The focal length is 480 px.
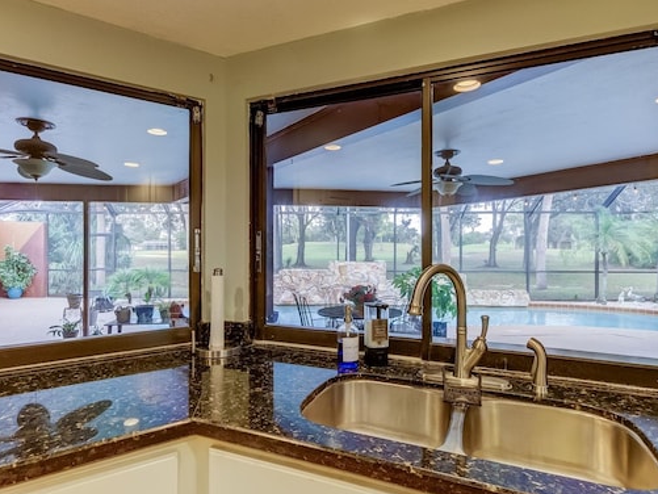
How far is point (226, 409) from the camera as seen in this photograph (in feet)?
4.20

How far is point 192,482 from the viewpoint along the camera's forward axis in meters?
1.24

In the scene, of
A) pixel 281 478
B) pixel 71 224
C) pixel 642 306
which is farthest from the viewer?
pixel 71 224

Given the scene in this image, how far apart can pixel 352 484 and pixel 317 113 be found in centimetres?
146

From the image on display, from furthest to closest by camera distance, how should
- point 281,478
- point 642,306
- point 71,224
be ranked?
point 71,224 → point 642,306 → point 281,478

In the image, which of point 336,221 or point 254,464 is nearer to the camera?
point 254,464

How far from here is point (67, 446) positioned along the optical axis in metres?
1.03

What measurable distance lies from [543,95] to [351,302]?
3.38 feet

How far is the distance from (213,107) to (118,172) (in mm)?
485

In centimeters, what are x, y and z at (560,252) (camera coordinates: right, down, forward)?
(78, 2, 164)

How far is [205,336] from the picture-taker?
2.01 metres

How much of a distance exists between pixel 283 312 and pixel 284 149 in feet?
2.35

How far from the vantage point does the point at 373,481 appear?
3.35 ft

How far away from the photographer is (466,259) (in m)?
1.76

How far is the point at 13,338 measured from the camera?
1613 millimetres

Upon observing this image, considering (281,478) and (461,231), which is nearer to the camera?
(281,478)

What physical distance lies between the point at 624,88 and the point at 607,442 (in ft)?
3.39

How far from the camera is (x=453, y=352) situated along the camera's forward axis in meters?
1.70

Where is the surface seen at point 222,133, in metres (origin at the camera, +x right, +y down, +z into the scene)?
(-0.47, -0.50, 2.07)

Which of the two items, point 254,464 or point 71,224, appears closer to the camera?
point 254,464

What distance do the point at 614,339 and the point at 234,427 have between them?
1.20 m

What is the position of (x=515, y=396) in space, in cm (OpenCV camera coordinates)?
(54, 43, 141)

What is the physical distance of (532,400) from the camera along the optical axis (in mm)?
1383
